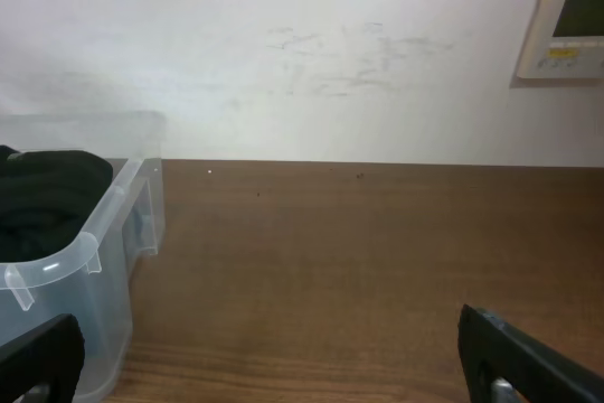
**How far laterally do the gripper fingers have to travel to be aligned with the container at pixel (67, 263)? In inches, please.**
3.8 to the left

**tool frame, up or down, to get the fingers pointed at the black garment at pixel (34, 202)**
down

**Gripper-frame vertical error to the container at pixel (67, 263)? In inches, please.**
1.5 down

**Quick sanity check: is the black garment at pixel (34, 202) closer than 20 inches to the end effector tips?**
Yes

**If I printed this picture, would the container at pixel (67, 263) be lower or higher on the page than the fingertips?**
Higher

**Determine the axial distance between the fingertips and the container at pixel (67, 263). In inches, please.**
3.3

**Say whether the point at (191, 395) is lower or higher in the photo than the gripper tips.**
Lower

